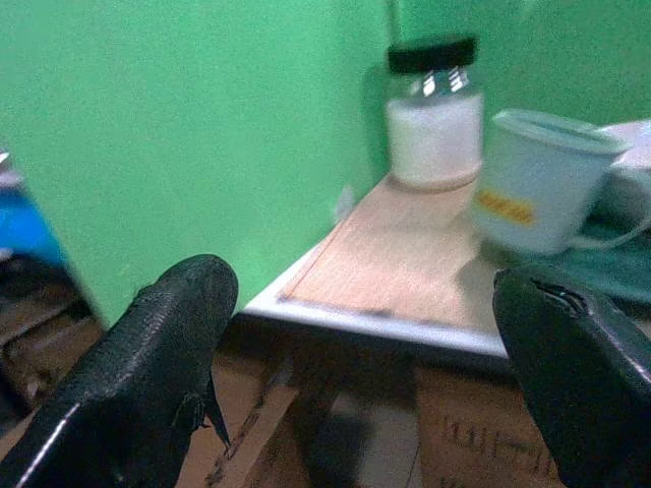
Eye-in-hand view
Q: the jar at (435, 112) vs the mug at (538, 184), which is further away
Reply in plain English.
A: Of the jar at (435, 112) and the mug at (538, 184), the more distant from the viewpoint is the jar.
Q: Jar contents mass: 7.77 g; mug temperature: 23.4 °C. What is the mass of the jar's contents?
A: The jar's contents have a mass of 7.77 g.
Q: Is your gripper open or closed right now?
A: My gripper is open, with a wide gap between its two fingers.
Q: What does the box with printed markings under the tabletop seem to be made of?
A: Brown cardboard
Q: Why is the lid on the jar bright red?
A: It isn't red; the lid is black.
